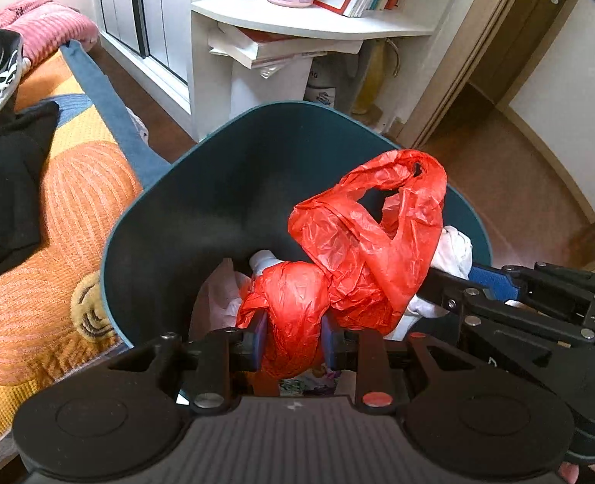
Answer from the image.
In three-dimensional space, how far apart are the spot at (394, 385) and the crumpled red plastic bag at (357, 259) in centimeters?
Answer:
8.1 centimeters
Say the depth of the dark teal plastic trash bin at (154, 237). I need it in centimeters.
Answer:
18.0 centimeters
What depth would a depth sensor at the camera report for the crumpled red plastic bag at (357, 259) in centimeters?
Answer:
14.0 centimeters
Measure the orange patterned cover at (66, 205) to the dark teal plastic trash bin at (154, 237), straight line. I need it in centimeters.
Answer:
11.9 centimeters
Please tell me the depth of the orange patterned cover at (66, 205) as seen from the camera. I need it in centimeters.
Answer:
20.0 centimeters
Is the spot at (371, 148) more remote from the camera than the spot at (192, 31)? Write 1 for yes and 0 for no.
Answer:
0
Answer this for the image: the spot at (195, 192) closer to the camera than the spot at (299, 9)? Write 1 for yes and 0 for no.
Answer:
1
